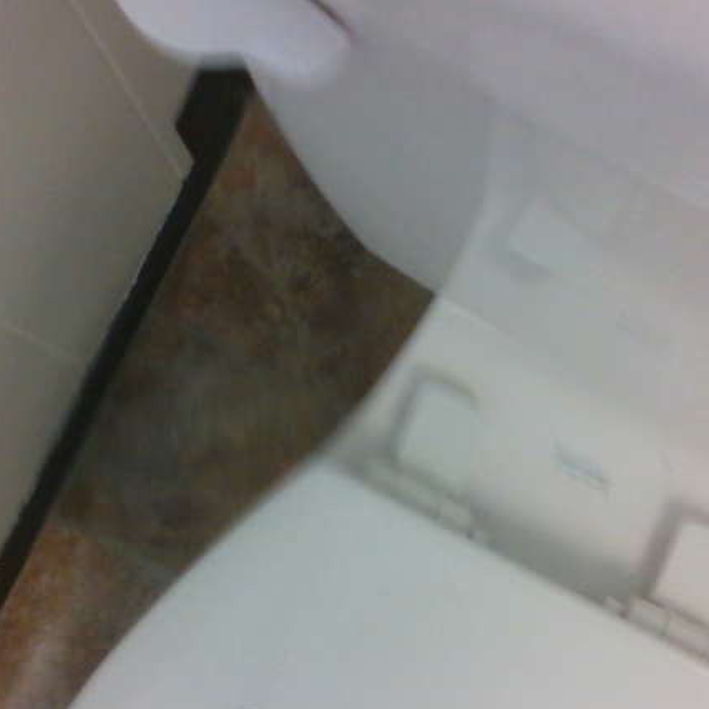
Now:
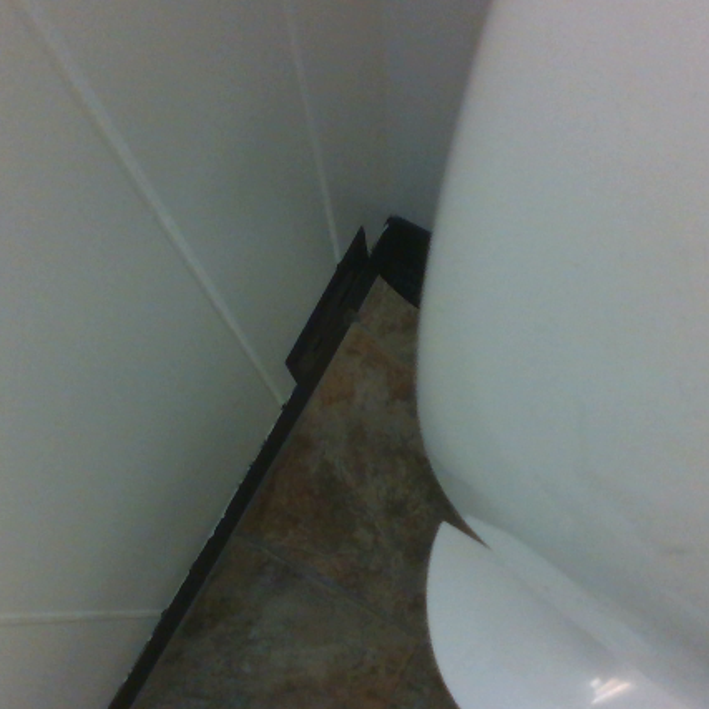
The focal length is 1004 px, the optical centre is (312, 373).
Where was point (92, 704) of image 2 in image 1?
[26, 441]
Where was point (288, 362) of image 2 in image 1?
[179, 128]
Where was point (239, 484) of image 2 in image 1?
[149, 254]
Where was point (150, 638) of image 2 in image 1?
[79, 396]
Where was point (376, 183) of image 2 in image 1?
out of view
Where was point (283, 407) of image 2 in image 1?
[183, 182]
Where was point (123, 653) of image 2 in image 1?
[51, 397]
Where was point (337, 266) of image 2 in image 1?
hidden
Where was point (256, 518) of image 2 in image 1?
[173, 299]
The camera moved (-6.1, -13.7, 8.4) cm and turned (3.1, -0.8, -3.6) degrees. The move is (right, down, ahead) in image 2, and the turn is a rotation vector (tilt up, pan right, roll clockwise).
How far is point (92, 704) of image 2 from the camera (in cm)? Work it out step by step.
Match in image 1: (26, 441)
Lens distortion: small
With the camera's turn undone = (26, 441) rotated by (-3.1, 0.8, 3.6) degrees = (34, 478)
Shift in y = 478 - 704 = -226 px
Pixels from centre = 478 - 373 = 105 px
Depth = (focal length * move down - pixels from centre * move ahead) / shift = (1004 * (-13.7) - 105 * 8.4) / (-226) = (-13754.8 - 882) / (-226) = -14636.8 / (-226) = 64.8 cm
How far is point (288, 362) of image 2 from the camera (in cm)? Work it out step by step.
Match in image 1: (179, 128)
Lens distortion: small
With the camera's turn undone = (179, 128) rotated by (-3.1, 0.8, 3.6) degrees = (208, 178)
Shift in y = 178 - 362 = -184 px
Pixels from centre = 178 - 373 = -195 px
Depth = (focal length * move down - pixels from centre * move ahead) / shift = (1004 * (-13.7) - (-195) * 8.4) / (-184) = (-13754.8 - (-1638)) / (-184) = -12116.8 / (-184) = 65.9 cm
